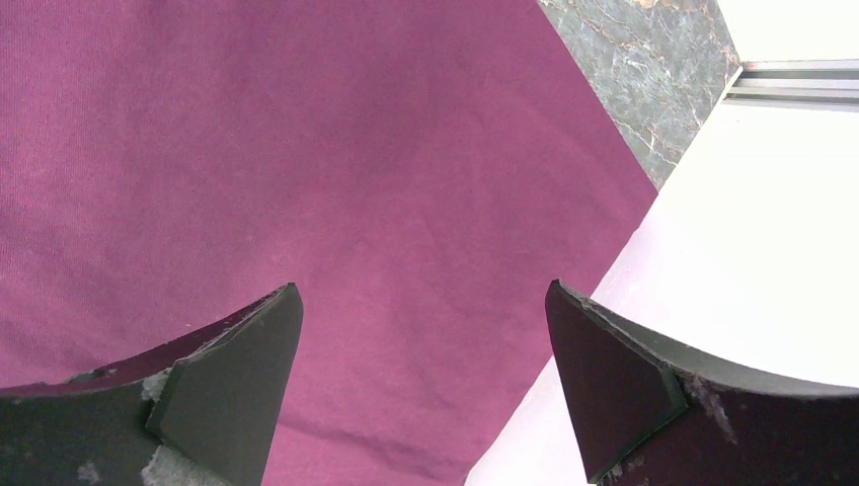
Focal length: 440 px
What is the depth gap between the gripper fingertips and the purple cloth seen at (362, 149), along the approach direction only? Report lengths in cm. 11.6cm
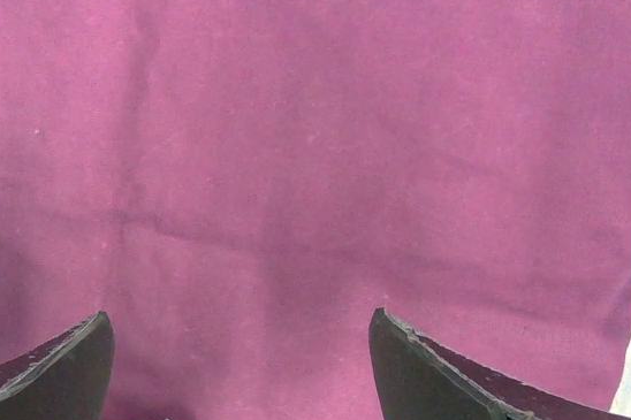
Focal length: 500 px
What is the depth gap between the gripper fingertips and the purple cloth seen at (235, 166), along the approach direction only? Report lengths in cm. 10.3cm
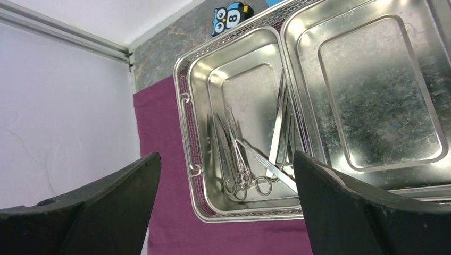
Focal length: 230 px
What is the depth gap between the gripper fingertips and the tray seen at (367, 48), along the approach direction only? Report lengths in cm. 16.9cm
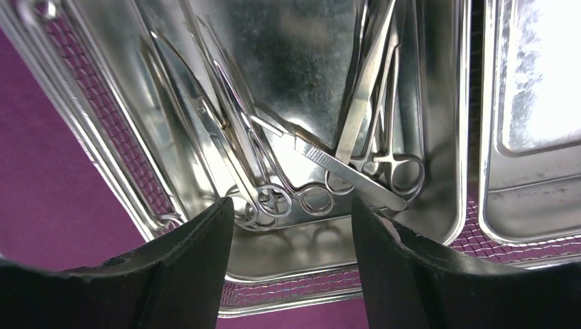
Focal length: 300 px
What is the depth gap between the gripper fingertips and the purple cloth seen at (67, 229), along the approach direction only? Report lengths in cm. 3.4cm
